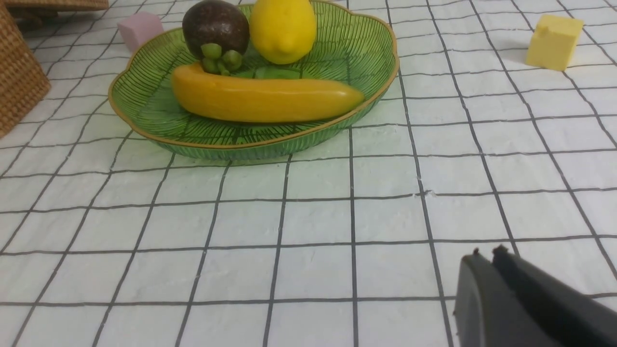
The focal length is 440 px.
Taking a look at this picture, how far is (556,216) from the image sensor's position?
271 mm

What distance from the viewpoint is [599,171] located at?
0.964 ft

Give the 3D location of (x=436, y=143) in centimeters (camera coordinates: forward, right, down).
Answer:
(33.3, 9.0, -2.9)

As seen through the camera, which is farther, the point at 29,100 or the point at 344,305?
the point at 29,100

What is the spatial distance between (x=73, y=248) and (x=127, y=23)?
0.960 ft

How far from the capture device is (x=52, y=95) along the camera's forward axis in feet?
1.49

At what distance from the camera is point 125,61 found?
1.620 ft

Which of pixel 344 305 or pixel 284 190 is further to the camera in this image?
pixel 284 190

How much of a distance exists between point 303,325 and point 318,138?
0.14m

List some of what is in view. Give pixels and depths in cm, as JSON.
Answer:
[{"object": "plate", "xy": [145, 97], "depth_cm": 40.4}]

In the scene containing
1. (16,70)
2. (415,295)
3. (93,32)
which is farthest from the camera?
(93,32)

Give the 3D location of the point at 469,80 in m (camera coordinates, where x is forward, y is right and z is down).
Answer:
(0.391, 0.135, -0.090)

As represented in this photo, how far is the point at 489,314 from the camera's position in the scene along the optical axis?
8.4cm

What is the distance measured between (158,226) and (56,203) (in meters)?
0.09

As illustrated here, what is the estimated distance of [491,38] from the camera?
0.44 m

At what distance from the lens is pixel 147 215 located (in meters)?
0.31

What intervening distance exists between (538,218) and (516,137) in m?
0.08

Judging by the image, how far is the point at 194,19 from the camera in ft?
1.37
